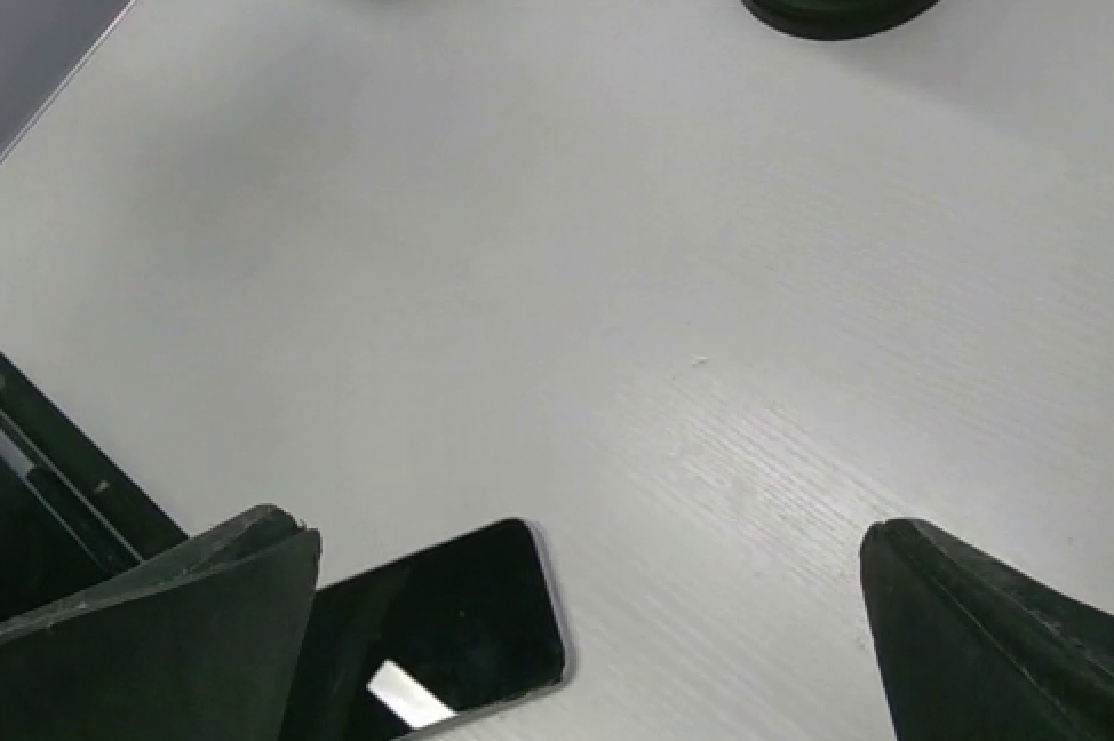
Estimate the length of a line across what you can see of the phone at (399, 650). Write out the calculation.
Physical size ≈ 6.9 cm
Endpoints: (373, 573), (427, 731)
Size in pixels = √((427 − 373)² + (731 − 573)²) = 167 px
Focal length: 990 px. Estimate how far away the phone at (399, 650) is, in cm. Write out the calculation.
Depth = focal length × physical size ÷ size in pixels = 990 × 6.9 ÷ 167 = 40.9 cm
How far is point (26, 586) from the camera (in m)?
0.45
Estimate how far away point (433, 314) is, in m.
0.46
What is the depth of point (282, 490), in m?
0.45
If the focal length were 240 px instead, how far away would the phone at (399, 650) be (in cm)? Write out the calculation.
Depth = focal length × physical size ÷ size in pixels = 240 × 6.9 ÷ 167 = 9.9 cm
